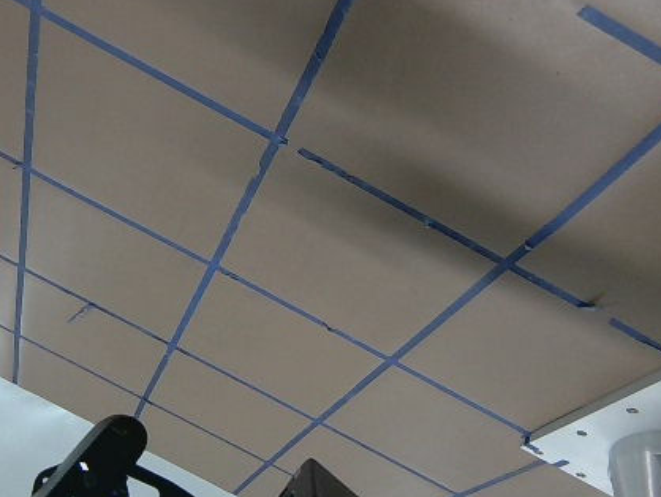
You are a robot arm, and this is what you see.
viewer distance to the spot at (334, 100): 604 mm
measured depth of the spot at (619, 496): 796 mm
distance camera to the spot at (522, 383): 829 mm
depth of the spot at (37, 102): 723 mm
